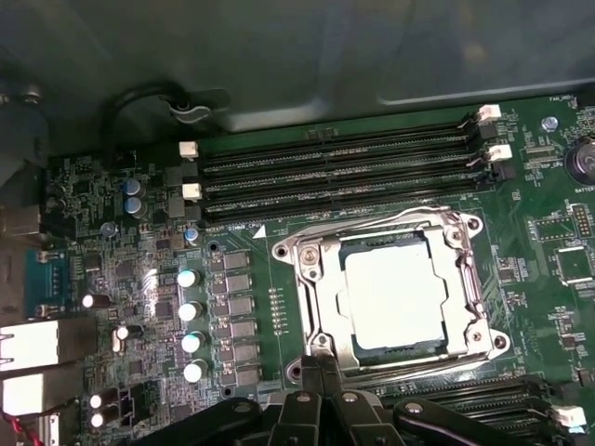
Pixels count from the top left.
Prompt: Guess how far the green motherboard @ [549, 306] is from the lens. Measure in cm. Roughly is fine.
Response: About 17 cm.

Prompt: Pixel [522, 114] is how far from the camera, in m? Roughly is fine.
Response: About 0.19 m.

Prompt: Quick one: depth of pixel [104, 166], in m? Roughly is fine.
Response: About 0.18 m.

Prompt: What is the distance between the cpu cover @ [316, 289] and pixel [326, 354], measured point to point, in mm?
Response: About 29 mm.

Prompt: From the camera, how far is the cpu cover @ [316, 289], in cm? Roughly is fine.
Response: About 17 cm.

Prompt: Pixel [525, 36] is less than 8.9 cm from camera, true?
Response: Nope.

